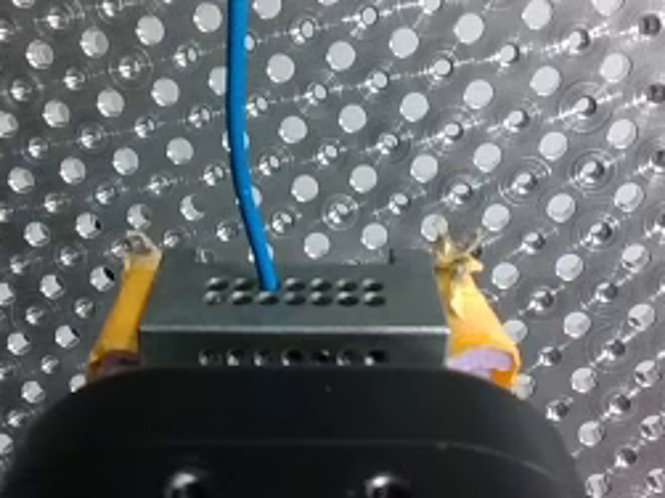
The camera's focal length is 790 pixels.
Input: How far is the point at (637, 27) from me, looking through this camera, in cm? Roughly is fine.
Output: I'd estimate 24cm.
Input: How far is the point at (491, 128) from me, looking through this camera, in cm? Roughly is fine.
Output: I'd estimate 25cm.
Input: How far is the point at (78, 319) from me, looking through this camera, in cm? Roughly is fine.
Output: I'd estimate 29cm.
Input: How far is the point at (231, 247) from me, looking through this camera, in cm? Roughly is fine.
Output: I'd estimate 28cm.
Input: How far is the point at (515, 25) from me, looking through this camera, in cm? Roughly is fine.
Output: I'd estimate 24cm.
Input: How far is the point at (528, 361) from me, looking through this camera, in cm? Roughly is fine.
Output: I'd estimate 27cm.
